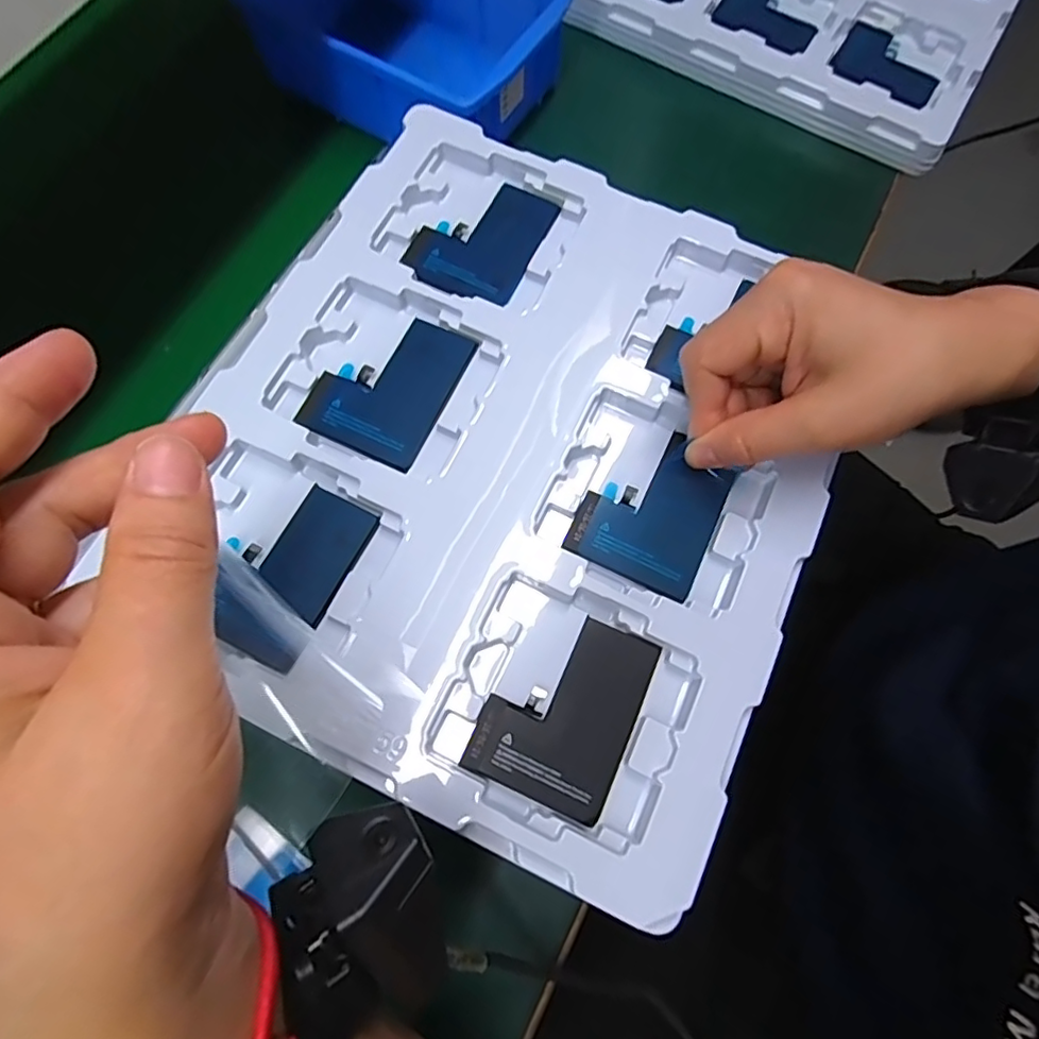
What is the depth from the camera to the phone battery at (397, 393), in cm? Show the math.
Edges: (425, 321), (352, 450)
Physical size across the view ≈ 7.2 cm
Size in the image = √((425 − 352)² + (450 − 321)²) = 148 px
Focal length ≈ 610 px
Depth = focal length × physical size ÷ size in the image = 610 × 7.2 ÷ 148 = 29.7 cm
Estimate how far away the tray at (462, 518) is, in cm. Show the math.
Edges: (603, 175), (363, 784)
Physical size across the view ≈ 30.6 cm
Size in the image = √((603 − 363)² + (784 − 175)²) = 655 px
Depth = focal length × physical size ÷ size in the image = 610 × 30.6 ÷ 655 = 28.5 cm
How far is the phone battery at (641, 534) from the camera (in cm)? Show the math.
Edges: (684, 435), (619, 575)
Physical size across the view ≈ 7.1 cm
Size in the image = √((684 − 619)² + (575 − 435)²) = 154 px
Depth = focal length × physical size ÷ size in the image = 610 × 7.1 ÷ 154 = 28.1 cm
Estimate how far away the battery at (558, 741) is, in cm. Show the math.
Edges: (602, 622), (529, 799)
Physical size across the view ≈ 8.0 cm
Size in the image = √((602 − 529)² + (799 − 622)²) = 191 px
Depth = focal length × physical size ÷ size in the image = 610 × 8.0 ÷ 191 = 25.5 cm
